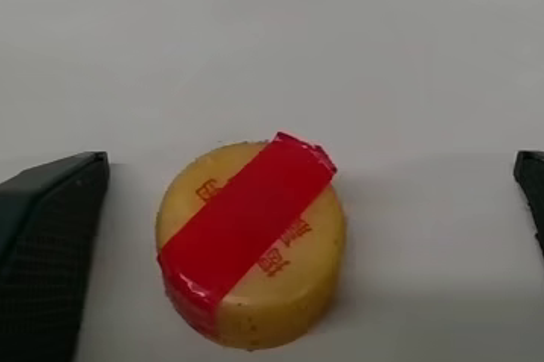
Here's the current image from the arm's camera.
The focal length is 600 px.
Report the longest visible dimension of the red label strip at (234, 229). Answer in inches.
Measured along its longest side, the red label strip at (234, 229) is about 1.2 inches.

Guess how far the red label strip at (234, 229) is from the lens. Answer in inches.
The z-distance from the camera to the red label strip at (234, 229) is 3.2 inches.

How much jaw opening does the red label strip at (234, 229) require? Answer in inches.
The red label strip at (234, 229) has a width of 0.4 inches.

